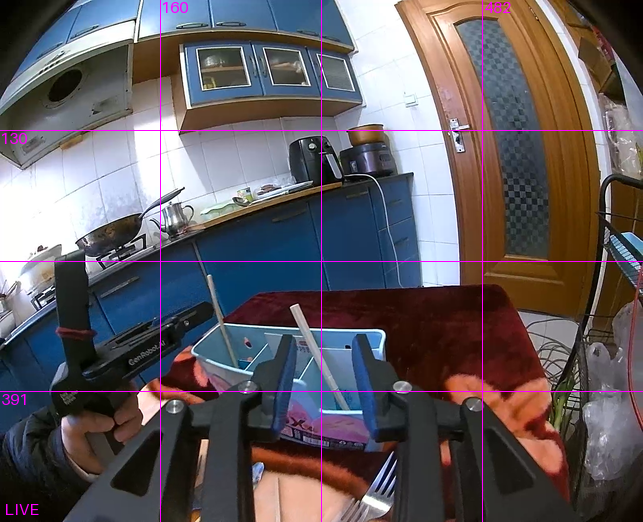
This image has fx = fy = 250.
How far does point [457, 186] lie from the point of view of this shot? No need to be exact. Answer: 107 cm
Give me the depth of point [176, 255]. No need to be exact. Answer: 67 cm
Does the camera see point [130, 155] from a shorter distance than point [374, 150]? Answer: yes
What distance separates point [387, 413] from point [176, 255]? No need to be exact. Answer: 78 cm
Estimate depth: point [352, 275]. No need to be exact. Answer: 116 cm
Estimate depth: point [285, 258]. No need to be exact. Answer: 92 cm
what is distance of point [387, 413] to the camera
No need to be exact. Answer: 7 cm
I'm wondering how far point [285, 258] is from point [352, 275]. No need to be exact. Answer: 37 cm
